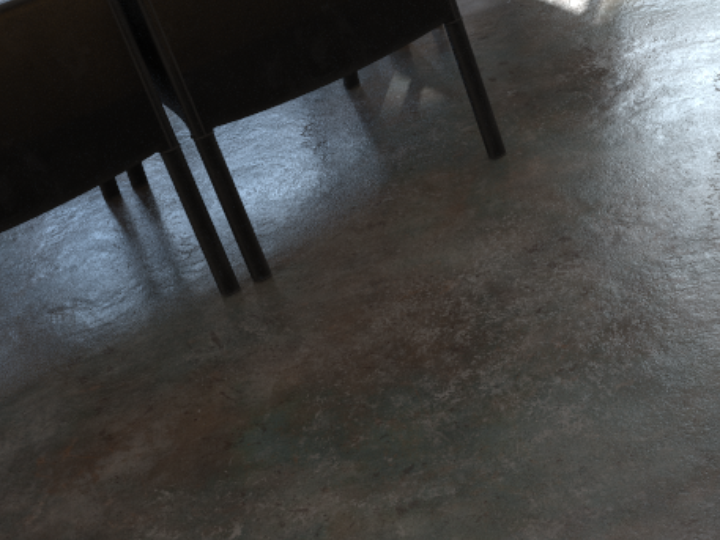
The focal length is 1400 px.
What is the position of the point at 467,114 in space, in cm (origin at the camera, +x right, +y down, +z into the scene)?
(28, -40, 361)

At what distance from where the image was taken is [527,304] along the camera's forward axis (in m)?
2.79

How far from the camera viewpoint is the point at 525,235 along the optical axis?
9.92 ft

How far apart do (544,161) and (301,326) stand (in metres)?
0.75

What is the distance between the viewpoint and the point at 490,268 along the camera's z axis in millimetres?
2944

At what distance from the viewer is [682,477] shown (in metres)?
2.24

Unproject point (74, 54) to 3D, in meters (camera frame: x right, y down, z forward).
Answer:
(-0.57, -0.43, 2.89)

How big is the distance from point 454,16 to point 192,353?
99 cm

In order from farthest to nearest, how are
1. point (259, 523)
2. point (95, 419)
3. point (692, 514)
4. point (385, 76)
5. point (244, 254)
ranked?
point (385, 76), point (244, 254), point (95, 419), point (259, 523), point (692, 514)

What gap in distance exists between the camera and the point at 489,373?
8.62 ft

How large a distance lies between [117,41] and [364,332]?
0.78 m

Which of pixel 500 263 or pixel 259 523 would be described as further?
pixel 500 263

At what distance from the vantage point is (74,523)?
258 centimetres

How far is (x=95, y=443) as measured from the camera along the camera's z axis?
2.78 m

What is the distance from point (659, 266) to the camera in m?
2.78

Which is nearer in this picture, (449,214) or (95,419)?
(95,419)

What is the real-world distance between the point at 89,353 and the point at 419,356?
77 cm

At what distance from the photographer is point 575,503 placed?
2.27 metres

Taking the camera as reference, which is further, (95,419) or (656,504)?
(95,419)

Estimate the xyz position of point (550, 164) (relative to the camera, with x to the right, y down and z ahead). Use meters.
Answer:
(0.45, -0.25, 3.27)

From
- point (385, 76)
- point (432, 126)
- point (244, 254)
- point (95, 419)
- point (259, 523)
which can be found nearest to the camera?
point (259, 523)

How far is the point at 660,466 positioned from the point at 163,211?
5.54 ft

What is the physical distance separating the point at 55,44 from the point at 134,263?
667 millimetres
